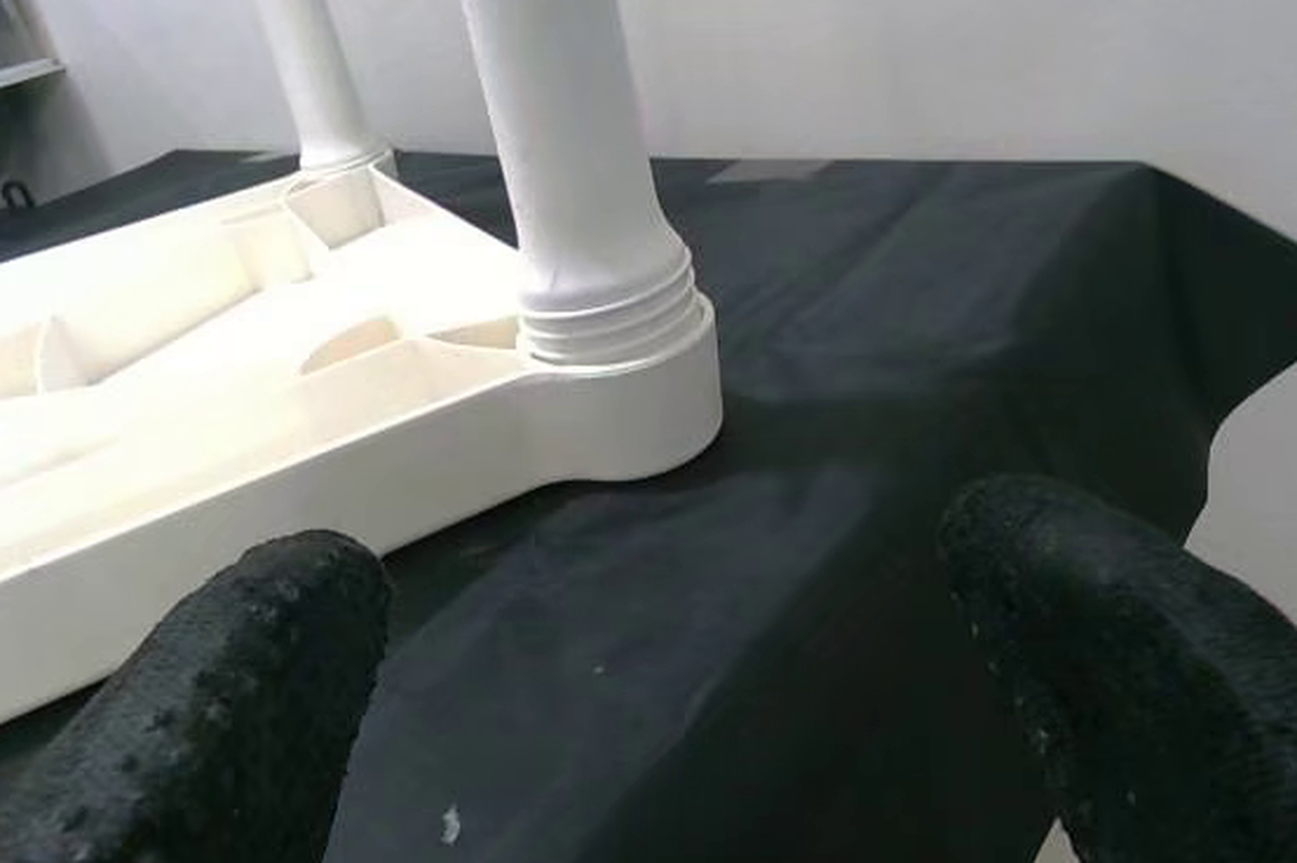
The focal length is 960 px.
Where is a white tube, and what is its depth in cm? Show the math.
Location: (613, 296)
Opposite edges: (498, 143), (636, 116)
Size in the image = √((636 - 498)² + (143 - 116)²) = 141 px
Real size ≈ 3.7 cm
Distance from the camera = focal length · real size / size in the image = 960 · 3.7 / 141 = 25.2 cm
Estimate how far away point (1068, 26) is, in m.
0.459
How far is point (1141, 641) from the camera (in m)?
0.069
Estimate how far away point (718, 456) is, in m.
0.290
